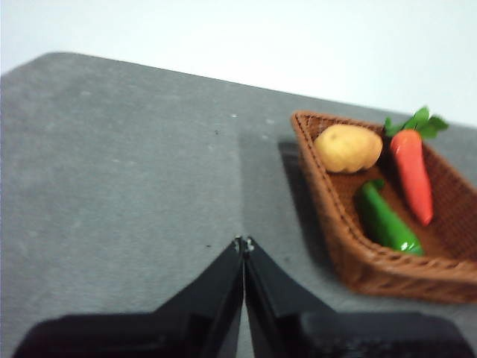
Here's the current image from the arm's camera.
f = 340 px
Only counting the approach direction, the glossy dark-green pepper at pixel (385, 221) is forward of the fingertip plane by 183 millimetres.
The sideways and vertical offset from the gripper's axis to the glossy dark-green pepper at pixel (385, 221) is 133 millimetres right and 79 millimetres down.
